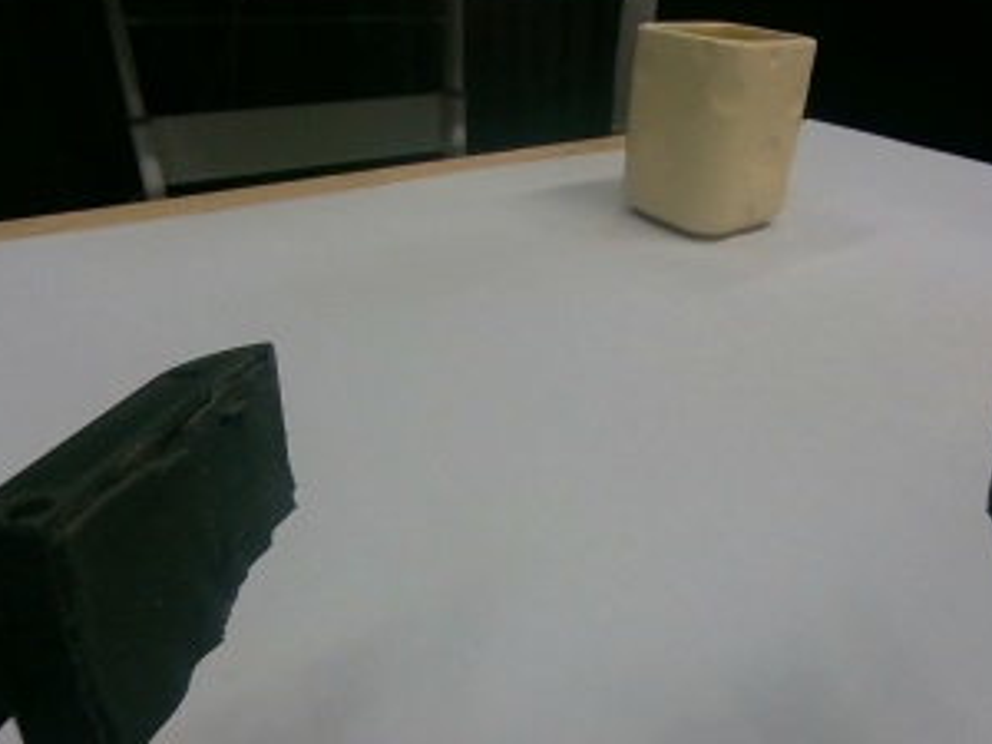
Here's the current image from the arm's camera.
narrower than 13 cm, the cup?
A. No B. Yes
B.
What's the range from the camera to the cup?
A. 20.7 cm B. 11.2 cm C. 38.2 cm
C.
